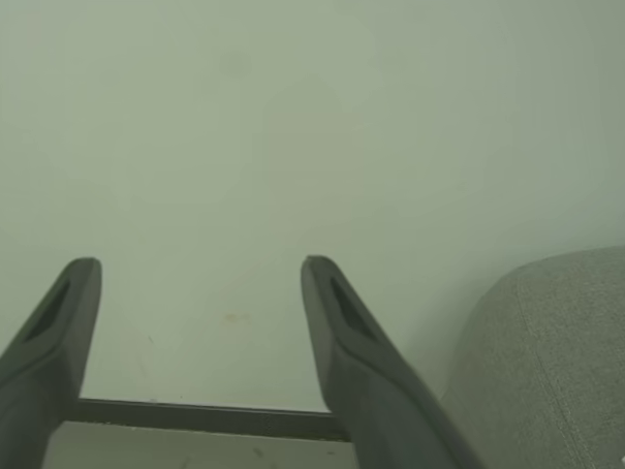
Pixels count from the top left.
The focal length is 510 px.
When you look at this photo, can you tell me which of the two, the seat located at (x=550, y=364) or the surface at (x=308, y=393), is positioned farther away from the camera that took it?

the surface at (x=308, y=393)

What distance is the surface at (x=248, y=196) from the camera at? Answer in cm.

52.2 centimeters

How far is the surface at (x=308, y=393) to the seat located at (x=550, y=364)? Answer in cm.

35.5 centimeters

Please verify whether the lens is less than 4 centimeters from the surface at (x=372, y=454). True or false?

false

